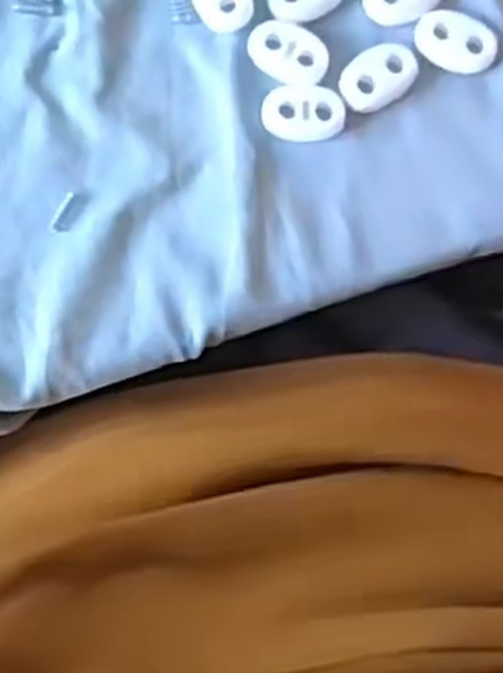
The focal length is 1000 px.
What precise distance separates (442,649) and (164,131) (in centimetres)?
15.2

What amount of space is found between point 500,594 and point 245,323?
9.4cm

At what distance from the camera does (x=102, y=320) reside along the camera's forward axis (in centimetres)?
26.7

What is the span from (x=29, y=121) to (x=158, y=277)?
0.057m

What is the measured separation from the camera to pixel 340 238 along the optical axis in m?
0.277

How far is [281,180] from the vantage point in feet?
0.911

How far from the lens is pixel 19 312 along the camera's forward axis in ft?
0.874

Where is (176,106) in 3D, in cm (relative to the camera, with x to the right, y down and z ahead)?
(-2.1, -6.4, 27.8)

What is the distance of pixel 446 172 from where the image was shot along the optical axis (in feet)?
0.926

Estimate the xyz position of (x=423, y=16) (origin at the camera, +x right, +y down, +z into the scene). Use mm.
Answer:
(48, -89, 286)

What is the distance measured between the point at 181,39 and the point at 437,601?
0.164 metres

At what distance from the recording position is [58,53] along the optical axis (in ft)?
0.905

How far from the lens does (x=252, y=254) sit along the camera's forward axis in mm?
273

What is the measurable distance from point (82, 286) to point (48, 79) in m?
0.059

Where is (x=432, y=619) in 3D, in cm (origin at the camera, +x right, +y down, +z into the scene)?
(4.0, 6.4, 22.9)

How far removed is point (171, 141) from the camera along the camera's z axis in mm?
276

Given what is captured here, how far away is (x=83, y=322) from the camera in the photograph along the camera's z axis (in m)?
0.266

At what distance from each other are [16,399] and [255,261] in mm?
75
